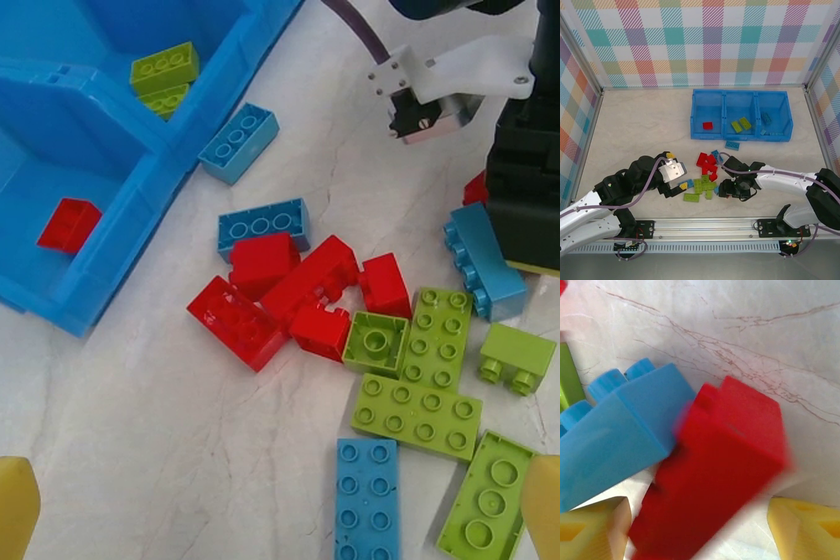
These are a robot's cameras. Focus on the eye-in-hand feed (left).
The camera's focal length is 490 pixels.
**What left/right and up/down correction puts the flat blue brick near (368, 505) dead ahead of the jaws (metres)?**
You point straight at the flat blue brick near (368, 505) after moving 0.046 m to the right and 0.128 m down.

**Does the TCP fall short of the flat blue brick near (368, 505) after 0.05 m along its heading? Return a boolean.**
true

